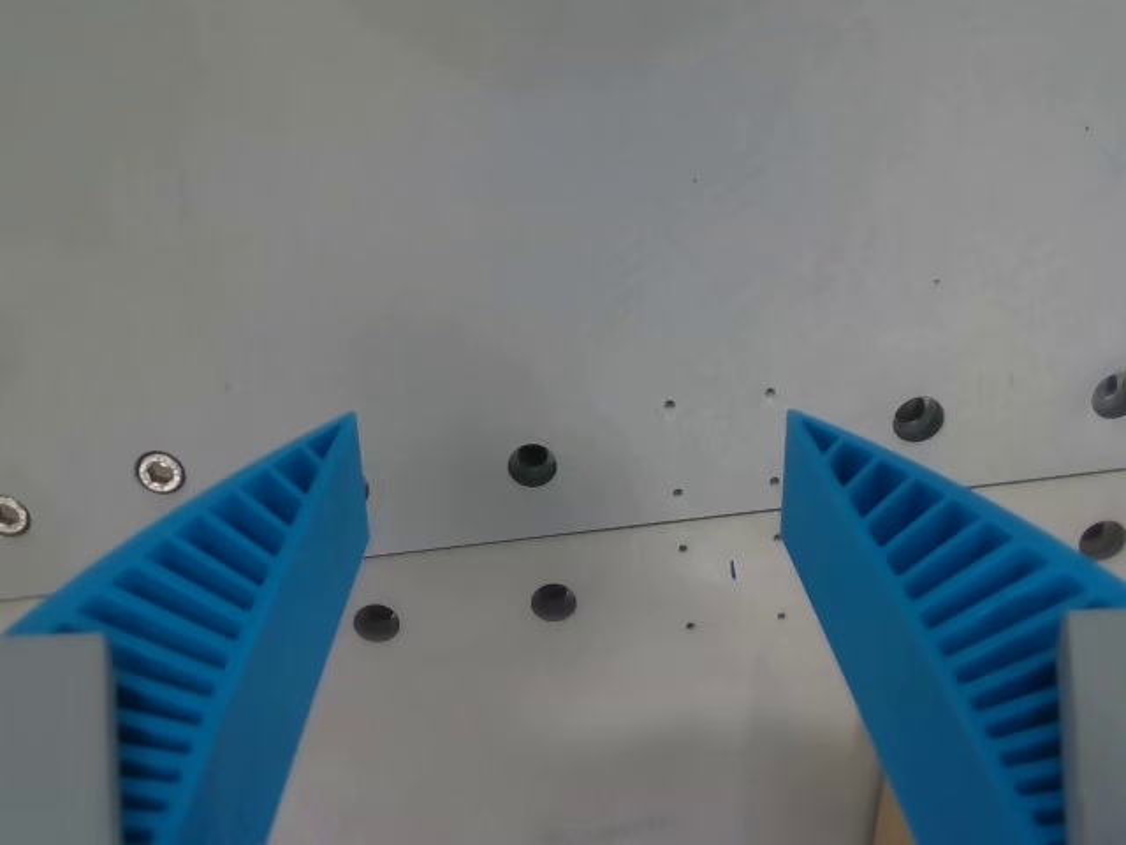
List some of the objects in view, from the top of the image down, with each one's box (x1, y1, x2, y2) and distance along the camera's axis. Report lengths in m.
- metal screw: [135, 452, 185, 495], 0.390 m
- metal screw: [0, 495, 30, 537], 0.396 m

